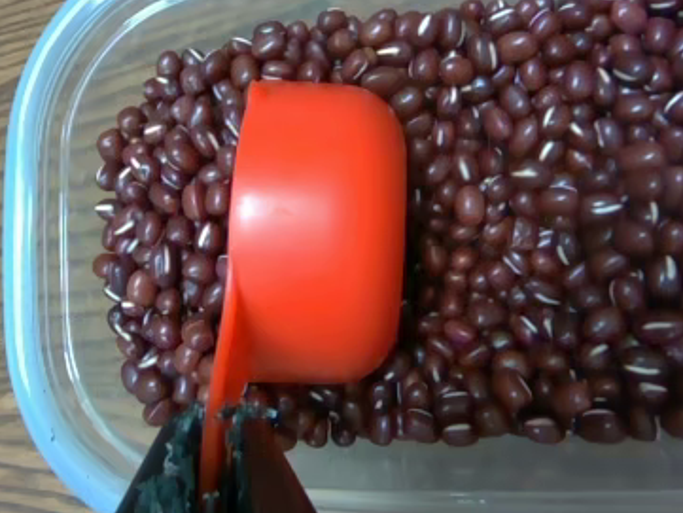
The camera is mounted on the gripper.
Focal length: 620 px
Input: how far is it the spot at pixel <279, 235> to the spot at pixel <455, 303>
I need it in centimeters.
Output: 4.8
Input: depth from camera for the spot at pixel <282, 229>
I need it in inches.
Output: 4.1
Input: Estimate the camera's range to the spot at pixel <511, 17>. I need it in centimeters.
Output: 13.3
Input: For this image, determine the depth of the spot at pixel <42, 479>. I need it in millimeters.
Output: 190
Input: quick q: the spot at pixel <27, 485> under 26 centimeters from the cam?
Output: Yes.
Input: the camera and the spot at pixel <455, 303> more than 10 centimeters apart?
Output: Yes.
